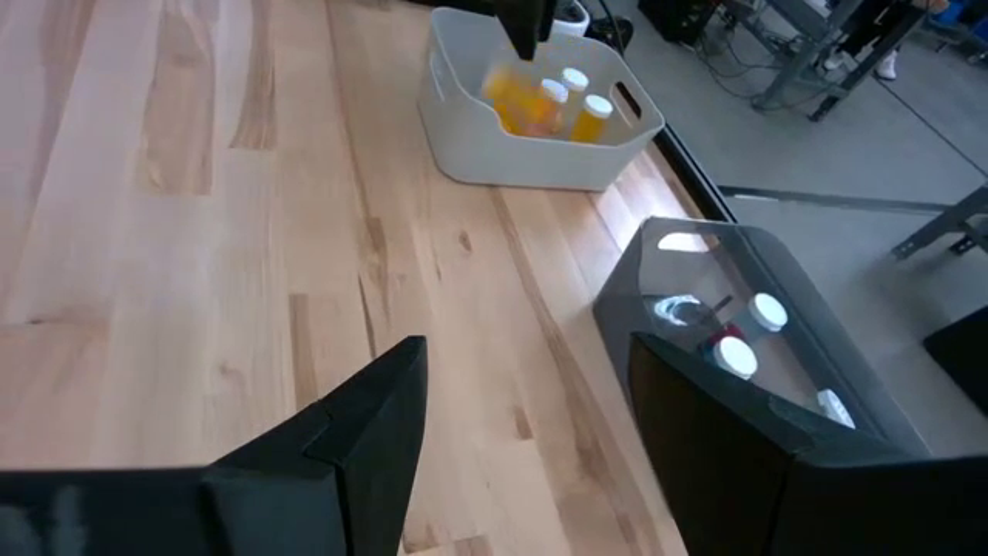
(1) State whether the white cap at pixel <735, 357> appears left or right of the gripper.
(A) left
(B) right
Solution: (B)
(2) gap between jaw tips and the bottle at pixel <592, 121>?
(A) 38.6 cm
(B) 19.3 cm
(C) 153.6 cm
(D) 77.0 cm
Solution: (A)
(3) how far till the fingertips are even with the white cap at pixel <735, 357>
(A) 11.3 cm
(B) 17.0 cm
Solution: (B)
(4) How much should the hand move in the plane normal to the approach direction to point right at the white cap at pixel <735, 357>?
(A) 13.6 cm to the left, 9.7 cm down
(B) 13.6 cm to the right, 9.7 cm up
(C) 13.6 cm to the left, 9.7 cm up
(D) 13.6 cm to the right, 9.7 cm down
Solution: (D)
